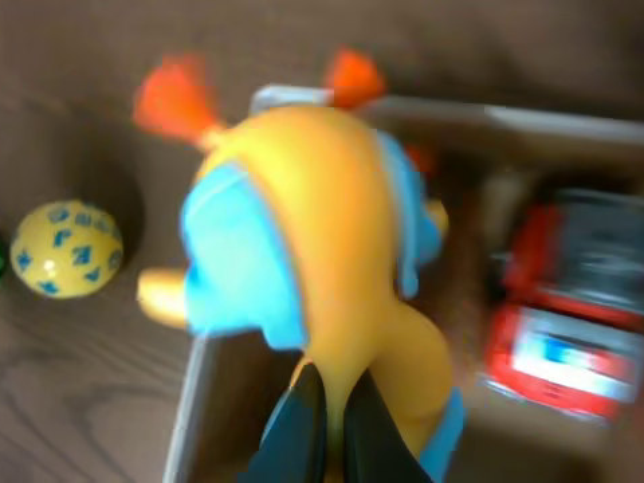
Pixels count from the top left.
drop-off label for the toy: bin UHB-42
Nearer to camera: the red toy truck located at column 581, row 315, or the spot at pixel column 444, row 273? The red toy truck located at column 581, row 315, by the look of it.
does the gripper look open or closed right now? closed on a toy
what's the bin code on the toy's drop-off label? the bin code is UHB-42.
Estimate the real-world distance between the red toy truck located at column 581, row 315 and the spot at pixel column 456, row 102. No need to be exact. 15 centimetres
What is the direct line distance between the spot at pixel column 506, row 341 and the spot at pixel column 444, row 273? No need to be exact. Best guess: 7 centimetres.
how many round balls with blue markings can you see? there is one ball with blue markings.
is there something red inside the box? yes, there is
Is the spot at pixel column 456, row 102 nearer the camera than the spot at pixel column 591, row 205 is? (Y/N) N
